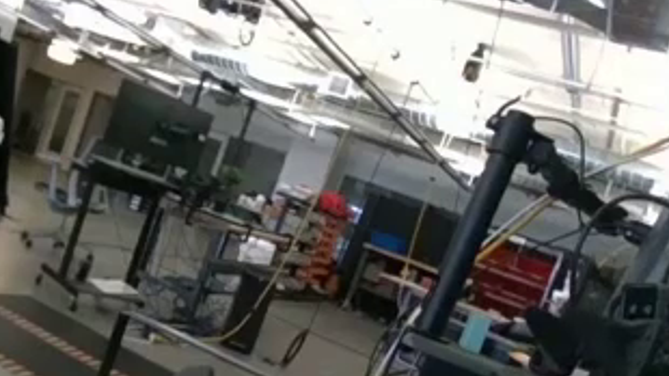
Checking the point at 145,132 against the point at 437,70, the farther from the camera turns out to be the point at 437,70.
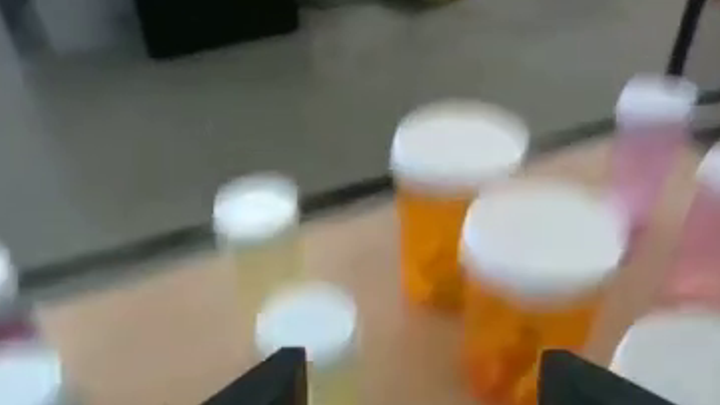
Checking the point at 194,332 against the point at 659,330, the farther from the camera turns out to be the point at 194,332.
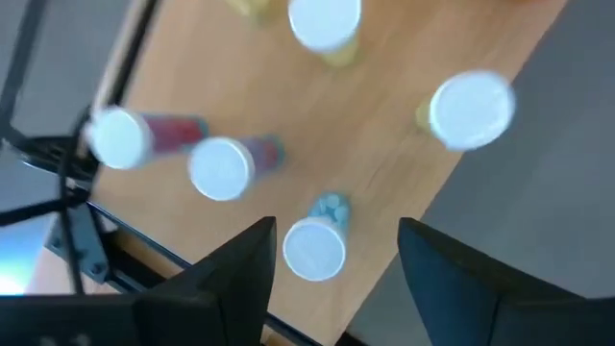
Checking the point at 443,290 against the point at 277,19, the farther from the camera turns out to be the point at 277,19.
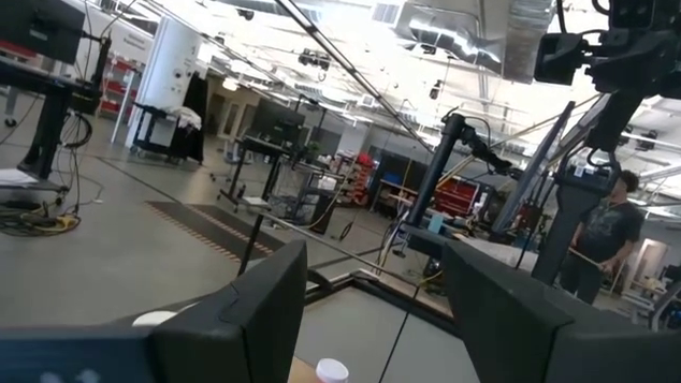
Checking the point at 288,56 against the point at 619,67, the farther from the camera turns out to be the point at 288,56.
